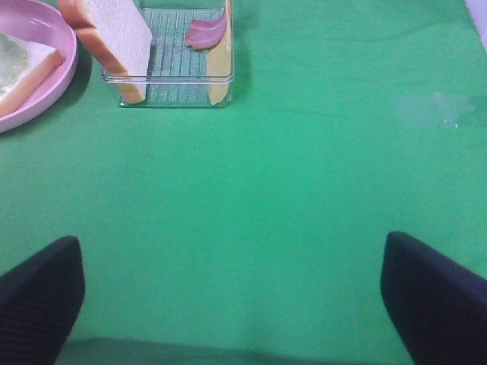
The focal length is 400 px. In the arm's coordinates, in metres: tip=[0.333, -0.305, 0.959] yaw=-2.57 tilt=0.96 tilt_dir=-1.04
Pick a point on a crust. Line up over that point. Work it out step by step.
Crust: pixel (71, 5)
Going straight down, the gripper lands at: (207, 364)
Gap right in the picture ≈ -0.123 m
Gap up in the picture ≈ 0.254 m
Picture right, in the arm's axes = (cos(yaw), sin(yaw)) = (cos(-2.57), sin(-2.57)) = (-0.841, -0.541)
Picture up, in the arm's axes = (-sin(yaw), cos(yaw)) = (0.541, -0.841)
Move = gap right × picture right + gap up × picture up = -0.123 × (-0.841, -0.541) + 0.254 × (0.541, -0.841) = (0.241, -0.147) m
Target = tip + move = (0.333, -0.305) + (0.241, -0.147) = (0.574, -0.452) m
Distance to move = √(0.241² + (-0.147)²) = 0.282 m
Lined up already (within 0.02 m)? 0.282 ≥ 0.02, so no
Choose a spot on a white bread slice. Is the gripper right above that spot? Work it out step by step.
White bread slice: pixel (99, 9)
Going straight down, the gripper lands at: (207, 364)
Gap right in the picture ≈ -0.107 m
Gap up in the picture ≈ 0.274 m
Picture right, in the arm's axes = (cos(yaw), sin(yaw)) = (cos(-2.57), sin(-2.57)) = (-0.841, -0.541)
Picture up, in the arm's axes = (-sin(yaw), cos(yaw)) = (0.541, -0.841)
Move = gap right × picture right + gap up × picture up = -0.107 × (-0.841, -0.541) + 0.274 × (0.541, -0.841) = (0.238, -0.173) m
Target = tip + move = (0.333, -0.305) + (0.238, -0.173) = (0.571, -0.478) m
Distance to move = √(0.238² + (-0.173)²) = 0.294 m
Lined up (within 0.02 m)? 0.294 ≥ 0.02, so no
